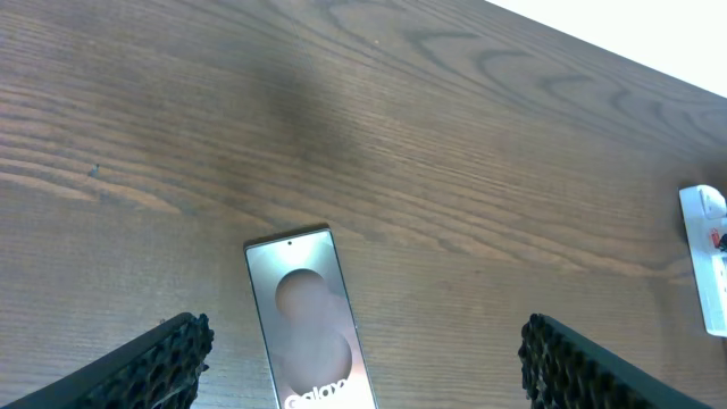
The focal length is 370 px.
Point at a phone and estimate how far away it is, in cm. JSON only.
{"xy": [322, 380], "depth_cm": 30.0}
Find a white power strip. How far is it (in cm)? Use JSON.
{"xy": [702, 200], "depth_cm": 51.3}
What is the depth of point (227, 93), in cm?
34.0
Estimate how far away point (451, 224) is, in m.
0.391
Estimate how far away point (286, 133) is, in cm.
35.1
